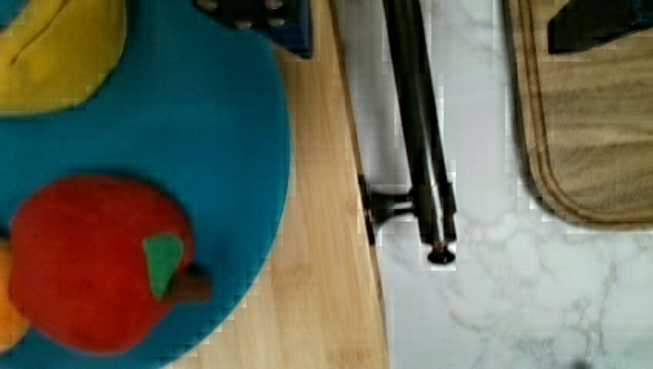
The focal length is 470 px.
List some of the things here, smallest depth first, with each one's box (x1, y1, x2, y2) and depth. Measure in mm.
red toy apple: [9, 175, 209, 354]; 176 mm
yellow toy banana: [0, 0, 126, 115]; 195 mm
blue plate: [0, 0, 290, 369]; 237 mm
wooden cutting board: [171, 0, 388, 369]; 241 mm
wooden cutting board: [504, 0, 653, 228]; 336 mm

